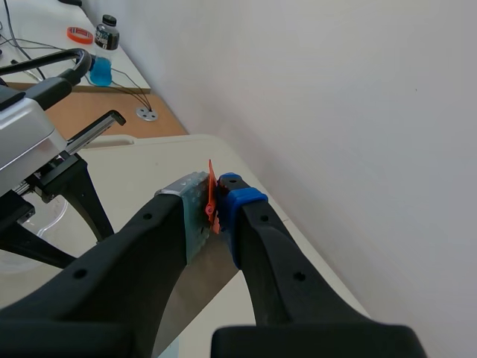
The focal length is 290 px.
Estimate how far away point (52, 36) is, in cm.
105.7
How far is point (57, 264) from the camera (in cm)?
17.7
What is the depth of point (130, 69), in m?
1.133
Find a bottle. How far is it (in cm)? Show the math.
Pixel: (106, 36)
Opposite edges: (101, 85), (109, 15)
Apparent size = √((109 − 101)² + (85 − 15)²) = 70 px
Actual size ≈ 22.4 cm
Distance from the camera = focal length × actual size / apparent size = 290 × 22.4 / 70 = 92.8 cm
